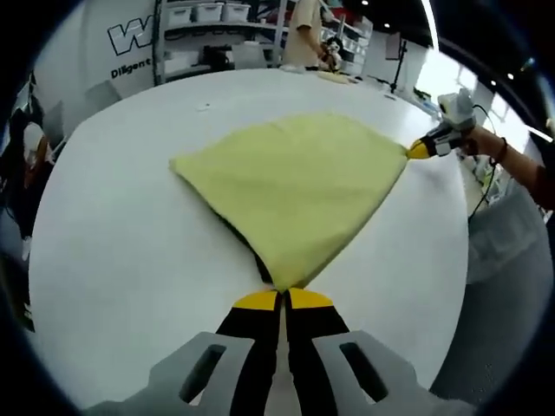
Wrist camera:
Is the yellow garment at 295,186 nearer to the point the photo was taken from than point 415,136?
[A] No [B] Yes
[B] Yes
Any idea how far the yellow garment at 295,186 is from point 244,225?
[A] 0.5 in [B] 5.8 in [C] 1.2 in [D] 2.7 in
[D] 2.7 in
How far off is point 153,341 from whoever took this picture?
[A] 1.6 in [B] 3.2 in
[B] 3.2 in
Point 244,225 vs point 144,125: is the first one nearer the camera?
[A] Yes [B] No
[A] Yes
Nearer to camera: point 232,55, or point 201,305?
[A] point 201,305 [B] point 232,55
[A] point 201,305
